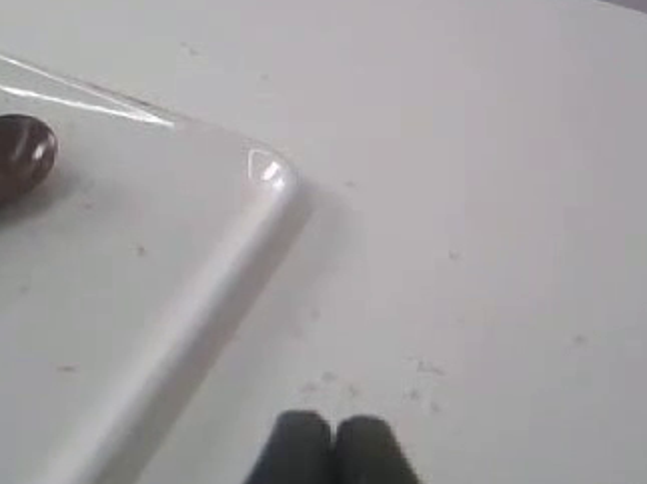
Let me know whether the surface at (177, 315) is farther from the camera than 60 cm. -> nope
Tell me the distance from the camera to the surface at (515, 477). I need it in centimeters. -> 32.9
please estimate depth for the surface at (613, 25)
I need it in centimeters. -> 64.3
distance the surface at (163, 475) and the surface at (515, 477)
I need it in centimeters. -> 11.5
